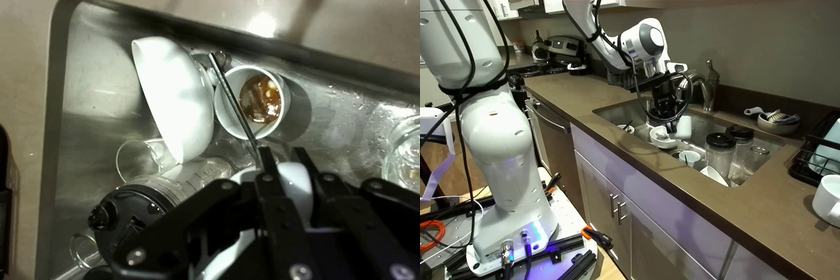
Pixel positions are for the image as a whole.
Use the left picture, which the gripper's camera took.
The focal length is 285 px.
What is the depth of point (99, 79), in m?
0.359
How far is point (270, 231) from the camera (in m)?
0.087
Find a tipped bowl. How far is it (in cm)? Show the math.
Location: (176, 101)
Edges: (156, 36), (202, 151)
Size in pixels = √((202 - 156)² + (151 - 36)²) = 124 px
Physical size ≈ 14.2 cm
Depth = focal length · physical size / size in pixels = 285 · 14.2 / 124 = 32.6 cm
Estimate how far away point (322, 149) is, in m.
0.389
